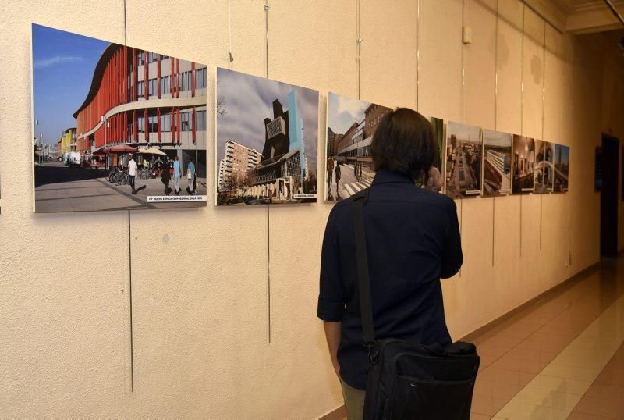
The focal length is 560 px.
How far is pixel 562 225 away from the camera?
365 inches

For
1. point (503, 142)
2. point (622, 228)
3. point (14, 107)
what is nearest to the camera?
point (14, 107)

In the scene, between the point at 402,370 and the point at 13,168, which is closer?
the point at 402,370

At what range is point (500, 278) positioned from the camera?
6.89m

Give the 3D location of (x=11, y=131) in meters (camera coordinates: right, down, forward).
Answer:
(-1.11, -0.29, 2.07)

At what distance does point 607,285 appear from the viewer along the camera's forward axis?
9.66 metres

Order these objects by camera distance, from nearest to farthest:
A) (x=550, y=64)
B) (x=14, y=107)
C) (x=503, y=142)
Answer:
(x=14, y=107), (x=503, y=142), (x=550, y=64)

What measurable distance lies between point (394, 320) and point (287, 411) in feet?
6.56

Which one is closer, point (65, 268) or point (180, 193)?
point (65, 268)

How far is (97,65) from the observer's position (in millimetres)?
2340

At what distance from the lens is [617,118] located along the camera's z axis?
12664mm

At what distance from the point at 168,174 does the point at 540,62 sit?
7.06m

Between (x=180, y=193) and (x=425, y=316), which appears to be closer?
(x=425, y=316)

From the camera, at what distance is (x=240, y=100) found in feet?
9.94

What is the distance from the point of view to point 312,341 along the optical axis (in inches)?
146

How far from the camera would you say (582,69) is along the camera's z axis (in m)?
10.2

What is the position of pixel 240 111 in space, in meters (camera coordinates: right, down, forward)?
(-0.39, -0.53, 3.04)

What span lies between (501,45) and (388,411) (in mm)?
6088

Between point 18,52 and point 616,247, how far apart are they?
13.9m

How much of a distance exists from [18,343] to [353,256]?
52.2 inches

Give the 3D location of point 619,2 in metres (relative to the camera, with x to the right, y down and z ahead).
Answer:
(4.56, -3.07, 8.31)

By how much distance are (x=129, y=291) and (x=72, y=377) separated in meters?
0.42

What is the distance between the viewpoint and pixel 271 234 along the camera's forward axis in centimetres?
336
